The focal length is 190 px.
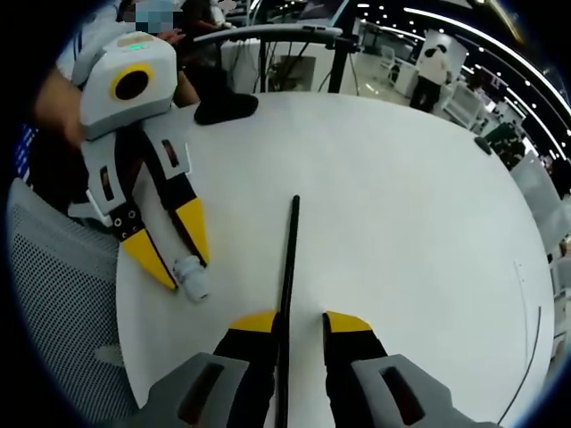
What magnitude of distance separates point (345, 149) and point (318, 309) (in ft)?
0.63

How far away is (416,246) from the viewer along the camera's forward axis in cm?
16.0

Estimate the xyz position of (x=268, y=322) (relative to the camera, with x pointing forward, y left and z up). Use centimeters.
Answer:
(8.8, 1.3, -5.2)

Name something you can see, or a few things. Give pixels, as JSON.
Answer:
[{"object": "cable gland", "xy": [192, 279]}]

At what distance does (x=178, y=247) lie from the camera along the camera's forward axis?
0.459 ft

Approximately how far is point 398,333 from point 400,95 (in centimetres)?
404.5

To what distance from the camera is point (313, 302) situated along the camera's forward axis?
0.13 m

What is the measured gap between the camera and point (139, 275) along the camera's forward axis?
0.12 m

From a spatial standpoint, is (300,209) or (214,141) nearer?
(300,209)

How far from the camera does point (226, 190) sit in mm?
174

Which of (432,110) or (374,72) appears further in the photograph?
(374,72)

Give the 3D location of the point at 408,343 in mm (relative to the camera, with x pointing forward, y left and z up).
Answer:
(112, -96, -102)

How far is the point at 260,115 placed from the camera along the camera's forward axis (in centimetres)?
25.3

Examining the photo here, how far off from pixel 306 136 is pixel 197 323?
236mm

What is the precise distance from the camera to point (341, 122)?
26.2cm

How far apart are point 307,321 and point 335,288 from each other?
33mm

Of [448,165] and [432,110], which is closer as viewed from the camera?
[448,165]

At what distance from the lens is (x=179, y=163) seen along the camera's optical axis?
4.78 inches
